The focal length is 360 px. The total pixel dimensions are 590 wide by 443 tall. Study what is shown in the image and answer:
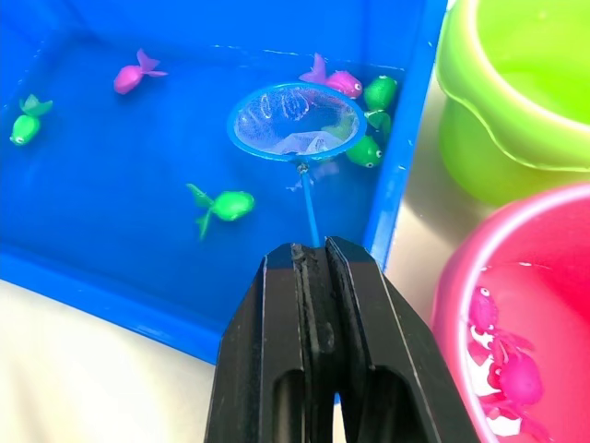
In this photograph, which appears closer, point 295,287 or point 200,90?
point 295,287

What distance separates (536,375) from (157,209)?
8.63 inches

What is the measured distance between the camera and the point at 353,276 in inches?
2.69

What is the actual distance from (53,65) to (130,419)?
0.836ft

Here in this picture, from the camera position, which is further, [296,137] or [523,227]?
[296,137]

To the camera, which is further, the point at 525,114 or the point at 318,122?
the point at 318,122

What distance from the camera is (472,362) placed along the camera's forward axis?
0.171 meters

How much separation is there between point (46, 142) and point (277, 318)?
26.4 cm

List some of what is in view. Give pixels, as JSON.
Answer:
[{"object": "tub", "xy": [92, 287]}, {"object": "net", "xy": [295, 122]}]

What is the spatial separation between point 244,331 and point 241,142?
0.143 meters

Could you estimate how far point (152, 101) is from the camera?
0.251m

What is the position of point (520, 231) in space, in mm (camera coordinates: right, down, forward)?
(85, 5, 136)

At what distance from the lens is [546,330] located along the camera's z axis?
0.579 ft

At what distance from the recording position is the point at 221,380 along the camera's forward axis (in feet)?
0.185

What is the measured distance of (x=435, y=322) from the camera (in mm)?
118

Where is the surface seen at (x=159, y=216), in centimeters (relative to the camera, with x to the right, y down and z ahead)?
(-8.1, -0.1, 21.8)

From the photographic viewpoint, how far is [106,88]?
260 millimetres

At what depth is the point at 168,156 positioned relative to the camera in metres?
0.235
